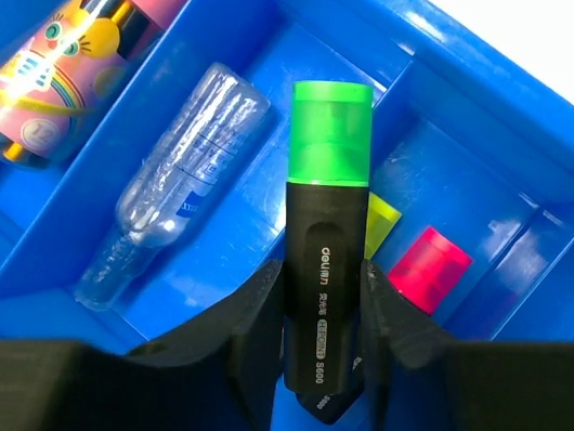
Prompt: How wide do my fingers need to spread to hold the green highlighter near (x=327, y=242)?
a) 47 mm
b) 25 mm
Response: b

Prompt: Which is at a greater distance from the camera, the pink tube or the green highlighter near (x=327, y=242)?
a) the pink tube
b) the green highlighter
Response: a

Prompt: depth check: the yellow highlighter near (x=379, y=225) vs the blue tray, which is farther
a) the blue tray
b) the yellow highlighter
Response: b

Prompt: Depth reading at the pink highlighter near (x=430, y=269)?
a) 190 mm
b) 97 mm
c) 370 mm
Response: a

